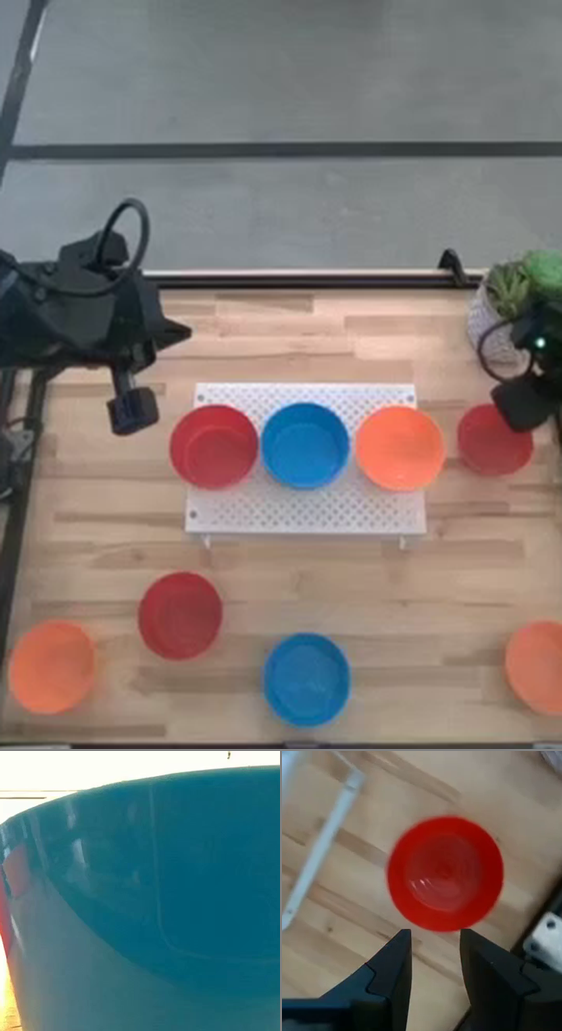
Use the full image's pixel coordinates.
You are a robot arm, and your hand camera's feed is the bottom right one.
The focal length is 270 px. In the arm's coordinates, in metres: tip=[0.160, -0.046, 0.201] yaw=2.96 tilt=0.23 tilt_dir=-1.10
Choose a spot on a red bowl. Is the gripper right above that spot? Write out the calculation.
Red bowl: pixel (444, 873)
Going straight down, the gripper lands at: (451, 882)
Error right in the picture ~ -0.008 m
Error up in the picture ~ 0.011 m
Picture right, in the arm's axes = (cos(yaw), sin(yaw)) = (cos(2.96), sin(2.96)) = (-0.984, 0.181)
Picture up, in the arm's axes = (-sin(yaw), cos(yaw)) = (-0.181, -0.984)
Move = error right * picture right + error up * picture up = -0.008 * (-0.984, 0.181) + 0.011 * (-0.181, -0.984) = (0.006, -0.012) m
New position = tip + move = (0.160, -0.046) + (0.006, -0.012) = (0.166, -0.058) m
Length of the move = sqrt(0.006**2 + (-0.012)**2) = 0.013 m
Lined up (within 0.02 m)? 0.013 < 0.02, so yes
